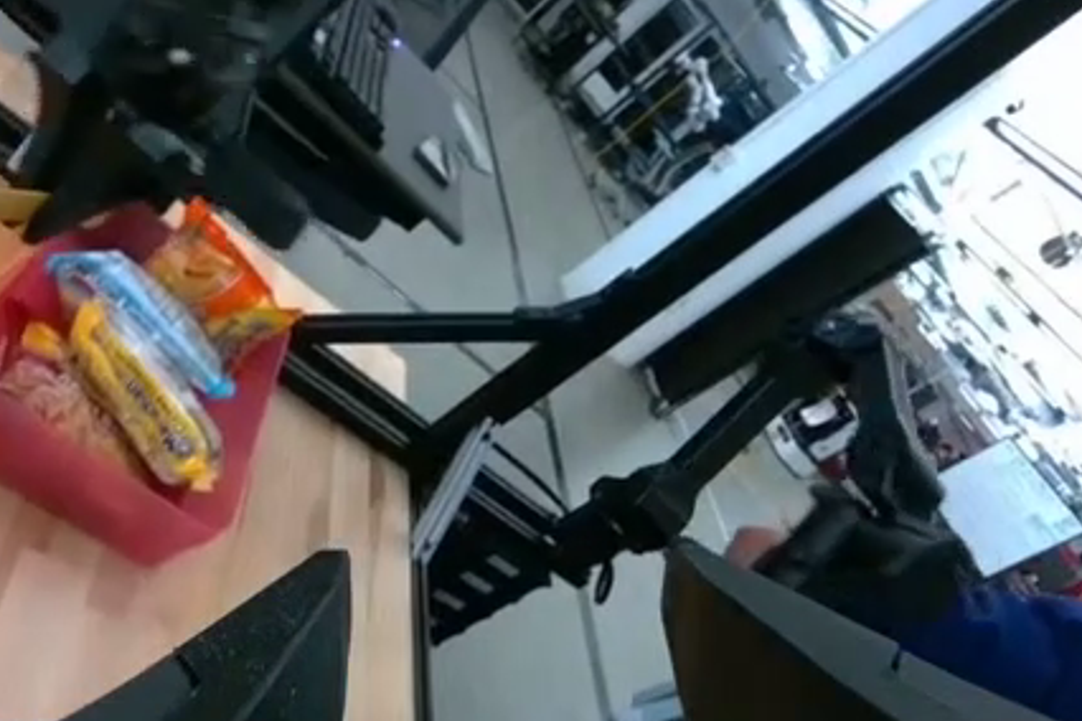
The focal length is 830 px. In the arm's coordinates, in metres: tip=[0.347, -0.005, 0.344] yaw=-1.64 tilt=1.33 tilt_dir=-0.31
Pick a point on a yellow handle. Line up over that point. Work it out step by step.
Yellow handle: at (8, 204)
Spot straight below the gripper: below the image
Gap right in the image ≈ -0.095 m
Gap up in the image ≈ 0.274 m
Image right, in the arm's axes = (cos(yaw), sin(yaw)) = (cos(-1.64), sin(-1.64)) = (-0.069, -0.998)
Image up, in the arm's axes = (-sin(yaw), cos(yaw)) = (0.998, -0.069)
Move = gap right * image right + gap up * image up = -0.095 * (-0.069, -0.998) + 0.274 * (0.998, -0.069) = (0.280, 0.076) m
New position = tip + move = (0.347, -0.005) + (0.280, 0.076) = (0.627, 0.071) m
Distance to move = sqrt(0.280^2 + 0.076^2) = 0.290 m
Lined up already (within 0.02 m)? 0.290 >= 0.02, so no
